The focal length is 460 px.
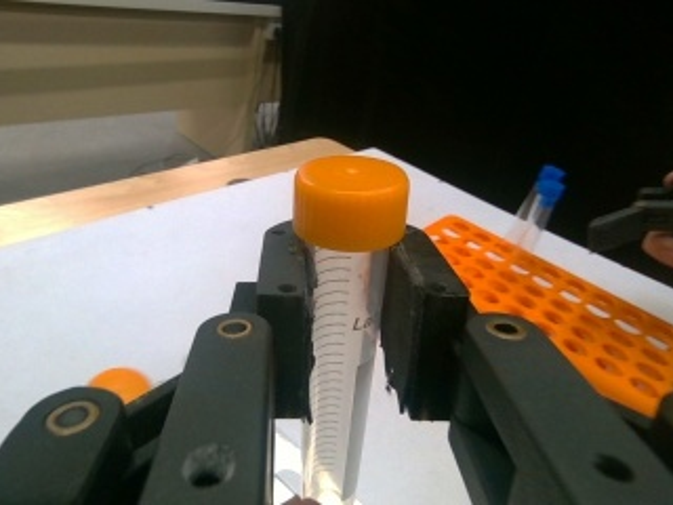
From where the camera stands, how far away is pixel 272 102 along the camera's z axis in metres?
1.941

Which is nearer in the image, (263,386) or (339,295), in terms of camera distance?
(263,386)

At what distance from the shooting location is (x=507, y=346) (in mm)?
72

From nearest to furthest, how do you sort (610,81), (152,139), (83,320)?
1. (83,320)
2. (610,81)
3. (152,139)

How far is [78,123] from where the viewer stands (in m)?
2.163

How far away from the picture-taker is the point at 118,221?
42.7 cm

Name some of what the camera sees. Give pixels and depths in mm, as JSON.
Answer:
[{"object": "graduated tube", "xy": [341, 348], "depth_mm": 99}]

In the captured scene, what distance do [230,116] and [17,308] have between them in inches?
71.05

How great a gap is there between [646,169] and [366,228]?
1.135 meters

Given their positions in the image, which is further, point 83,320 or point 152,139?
point 152,139

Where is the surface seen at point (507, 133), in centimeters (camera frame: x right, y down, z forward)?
(43.0, -30.1, 119.7)

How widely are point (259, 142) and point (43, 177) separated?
2.915 ft

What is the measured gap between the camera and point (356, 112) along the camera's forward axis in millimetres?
1553

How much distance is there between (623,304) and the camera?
405 millimetres

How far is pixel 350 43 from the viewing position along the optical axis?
1.449m

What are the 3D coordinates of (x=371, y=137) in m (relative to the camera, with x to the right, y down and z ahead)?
(0.111, -0.378, 1.524)

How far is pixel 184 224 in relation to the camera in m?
0.447

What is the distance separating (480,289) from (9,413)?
33.5 centimetres
